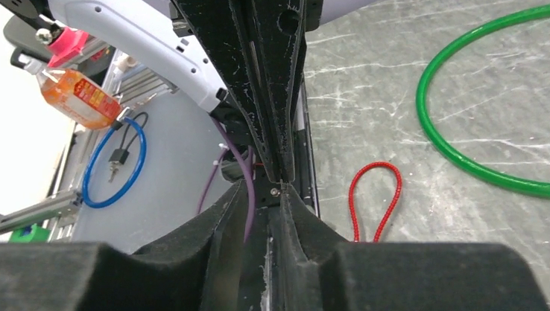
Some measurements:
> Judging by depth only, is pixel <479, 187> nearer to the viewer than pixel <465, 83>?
yes
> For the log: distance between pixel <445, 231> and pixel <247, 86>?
about 30 cm
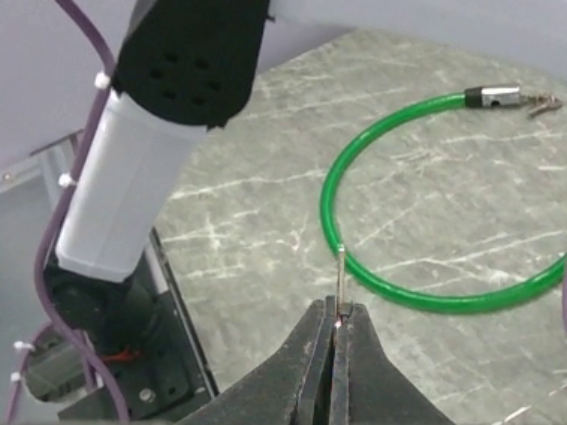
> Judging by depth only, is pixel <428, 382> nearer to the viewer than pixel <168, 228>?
yes
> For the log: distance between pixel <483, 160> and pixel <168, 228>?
about 33 cm
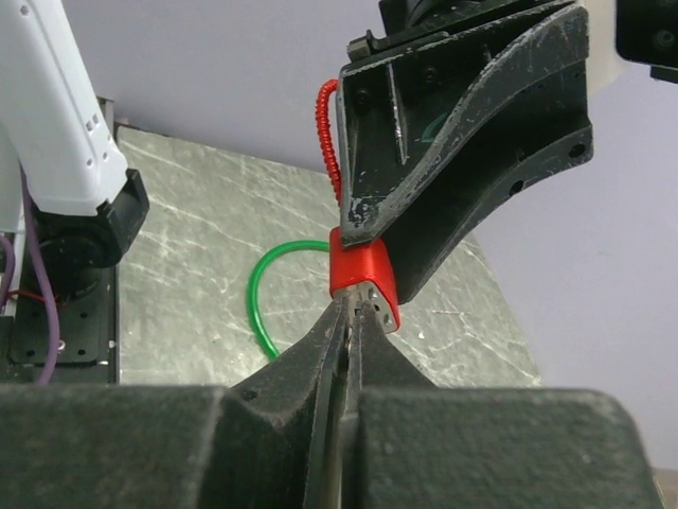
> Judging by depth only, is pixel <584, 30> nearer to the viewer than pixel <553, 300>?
yes
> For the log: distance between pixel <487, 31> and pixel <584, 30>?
about 4 cm
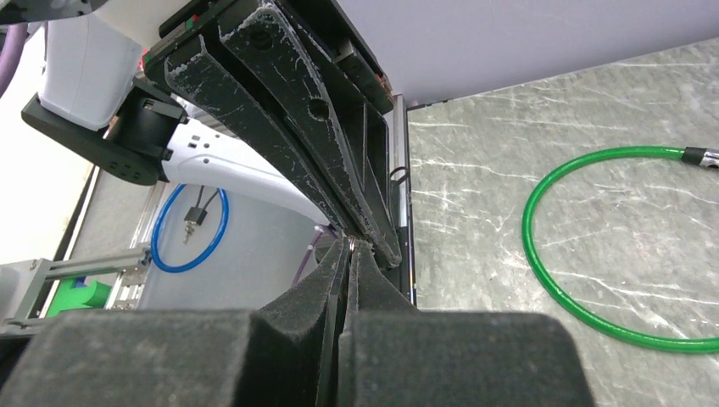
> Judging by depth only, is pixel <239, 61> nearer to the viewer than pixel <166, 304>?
yes
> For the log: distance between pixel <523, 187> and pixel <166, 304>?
about 62 cm
